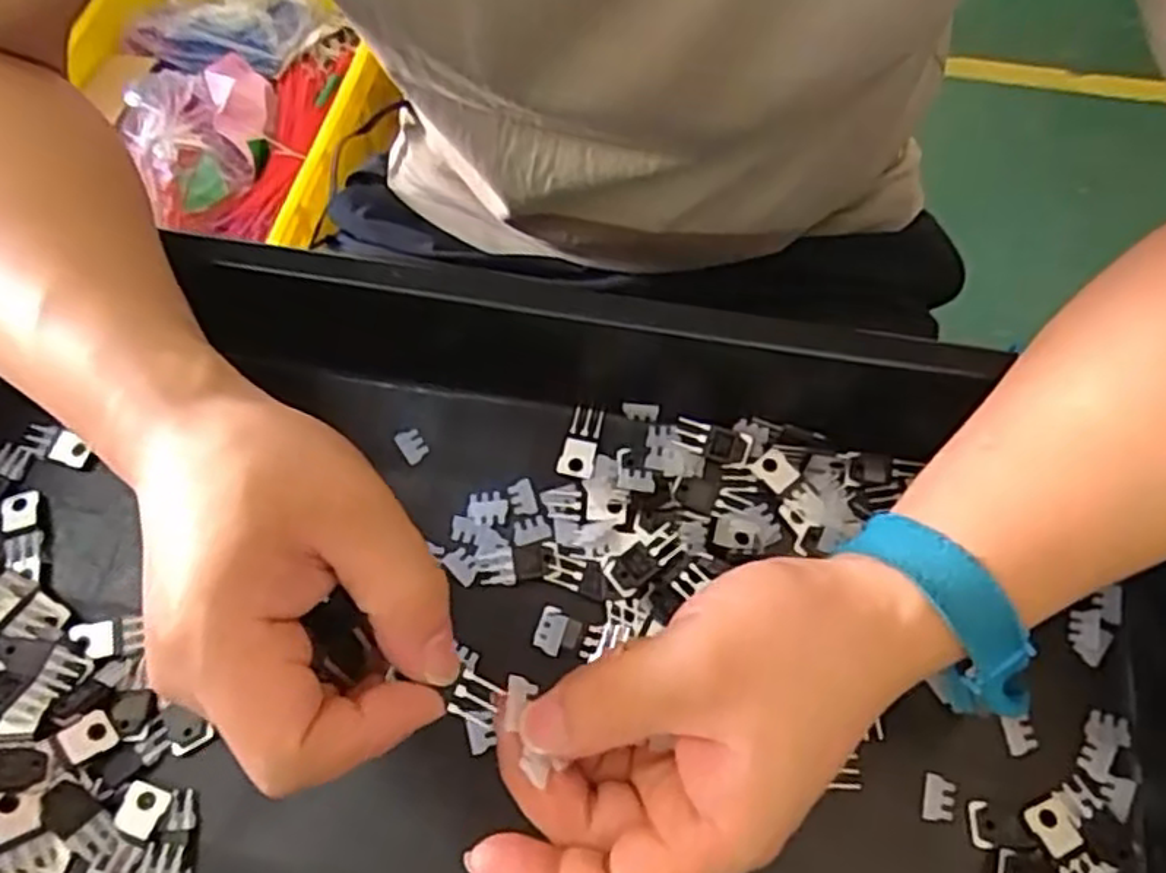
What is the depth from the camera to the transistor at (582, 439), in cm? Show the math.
Edges: (592, 408), (572, 477)
Actual size across the line of sight: about 3.3 cm
Size in pixels = sqrt((592 - 572)^2 + (477 - 408)^2) = 72 px
Focal length: about 850 px
Distance from the camera = focal length * actual size / size in pixels = 850 * 3.3 / 72 = 39.0 cm
